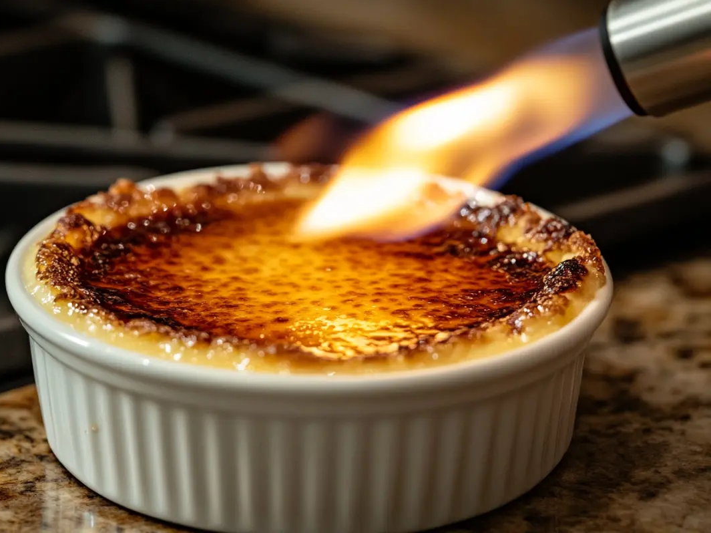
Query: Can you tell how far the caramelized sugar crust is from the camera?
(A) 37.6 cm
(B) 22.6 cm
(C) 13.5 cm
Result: (B) 22.6 cm
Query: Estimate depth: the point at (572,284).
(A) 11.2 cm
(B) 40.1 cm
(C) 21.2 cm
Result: (C) 21.2 cm
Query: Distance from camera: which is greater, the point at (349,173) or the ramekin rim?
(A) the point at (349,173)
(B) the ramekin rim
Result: (A) the point at (349,173)
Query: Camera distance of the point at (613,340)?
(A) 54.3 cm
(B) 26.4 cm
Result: (B) 26.4 cm
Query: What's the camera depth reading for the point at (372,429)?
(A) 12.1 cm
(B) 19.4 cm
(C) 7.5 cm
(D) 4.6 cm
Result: (B) 19.4 cm
